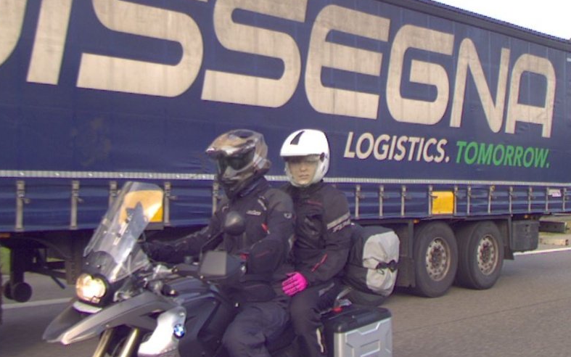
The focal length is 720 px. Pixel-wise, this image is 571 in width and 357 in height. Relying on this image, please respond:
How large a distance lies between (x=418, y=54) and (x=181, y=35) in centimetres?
397

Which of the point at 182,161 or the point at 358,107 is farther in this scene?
the point at 358,107

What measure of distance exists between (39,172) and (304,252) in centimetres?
321

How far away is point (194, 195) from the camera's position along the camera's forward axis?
7.17m

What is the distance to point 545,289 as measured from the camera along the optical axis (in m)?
11.2

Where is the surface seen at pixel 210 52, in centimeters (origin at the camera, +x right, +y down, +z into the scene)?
(-77, -123, 730)

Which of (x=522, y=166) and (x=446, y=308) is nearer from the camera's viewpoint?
(x=446, y=308)

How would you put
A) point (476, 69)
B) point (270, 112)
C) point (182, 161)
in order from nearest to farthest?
point (182, 161), point (270, 112), point (476, 69)

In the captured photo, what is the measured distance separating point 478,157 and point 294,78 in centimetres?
387

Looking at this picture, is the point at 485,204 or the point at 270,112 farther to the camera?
the point at 485,204

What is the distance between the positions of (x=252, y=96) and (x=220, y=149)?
27.3 inches

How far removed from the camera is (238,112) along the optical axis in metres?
7.60

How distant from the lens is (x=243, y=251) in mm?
4036

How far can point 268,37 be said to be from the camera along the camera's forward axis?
311 inches

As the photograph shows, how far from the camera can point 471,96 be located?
1066 centimetres

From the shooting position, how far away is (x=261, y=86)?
7.84 metres

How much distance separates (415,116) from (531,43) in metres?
3.41

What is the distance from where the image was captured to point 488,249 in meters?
11.1

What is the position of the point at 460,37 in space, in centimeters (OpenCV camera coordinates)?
(248, -194, 1051)

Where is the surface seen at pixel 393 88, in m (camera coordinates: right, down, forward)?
(1.38, -1.11, 9.43)

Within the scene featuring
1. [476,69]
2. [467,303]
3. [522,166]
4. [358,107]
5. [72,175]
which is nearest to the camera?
[72,175]

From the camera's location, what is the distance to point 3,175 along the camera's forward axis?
5764 millimetres

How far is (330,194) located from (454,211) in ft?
21.4
